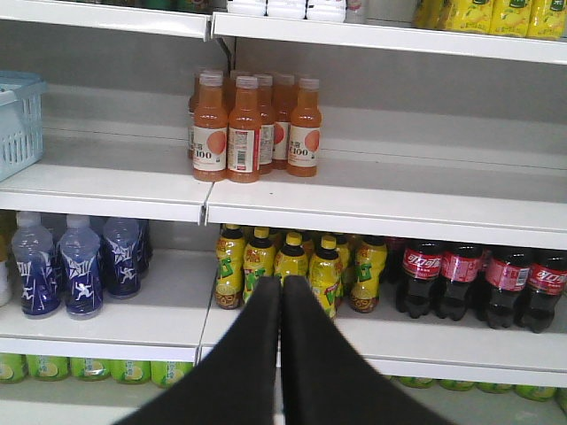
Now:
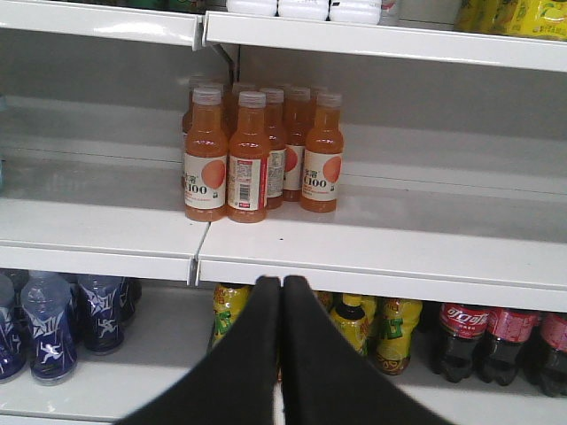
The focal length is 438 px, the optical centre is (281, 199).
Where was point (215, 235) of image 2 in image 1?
[219, 190]
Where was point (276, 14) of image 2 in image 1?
[266, 14]
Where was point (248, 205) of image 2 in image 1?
[244, 168]
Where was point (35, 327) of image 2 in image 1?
[72, 269]
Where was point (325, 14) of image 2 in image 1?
[303, 14]
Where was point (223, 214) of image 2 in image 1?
[224, 176]
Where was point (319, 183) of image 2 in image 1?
[302, 152]
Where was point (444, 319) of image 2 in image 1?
[405, 264]
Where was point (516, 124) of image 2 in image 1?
[465, 105]
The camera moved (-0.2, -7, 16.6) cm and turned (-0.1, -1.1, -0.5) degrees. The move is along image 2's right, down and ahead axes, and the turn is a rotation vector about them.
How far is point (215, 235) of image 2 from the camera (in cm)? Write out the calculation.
In image 1: (219, 190)
Lens distortion: small
Without the rotation = (219, 190) rotated by (0.1, 1.1, 0.5) degrees = (228, 189)
Shift in y = 189 - 235 = -46 px
Pixels from centre = 189 - 199 = -10 px
Depth = (focal length * move down - pixels from centre * move ahead) / shift = (438 * (-7) - (-10) * 16.6) / (-46) = (-3066 - (-166)) / (-46) = -2900 / (-46) = 63.0 cm
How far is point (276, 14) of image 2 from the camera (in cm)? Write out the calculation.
In image 1: (266, 14)
Lens distortion: small
Without the rotation = (266, 14) rotated by (0.1, 1.1, 0.5) degrees = (276, 13)
Shift in y = 13 - 14 = -1 px, too small to triangulate
Depth by eye ~ 55.9 cm
